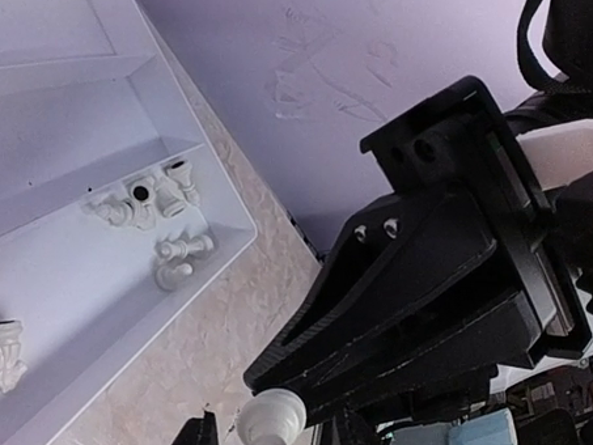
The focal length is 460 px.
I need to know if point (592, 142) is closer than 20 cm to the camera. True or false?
True
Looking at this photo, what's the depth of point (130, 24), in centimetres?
Close to 32.5 cm.
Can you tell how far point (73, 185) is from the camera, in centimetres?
The camera is 25.2 cm from point (73, 185).
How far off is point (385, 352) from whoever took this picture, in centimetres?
Maybe 12.0 cm.
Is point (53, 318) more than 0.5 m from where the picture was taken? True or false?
False
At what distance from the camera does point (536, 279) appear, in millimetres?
It's about 120 mm away.
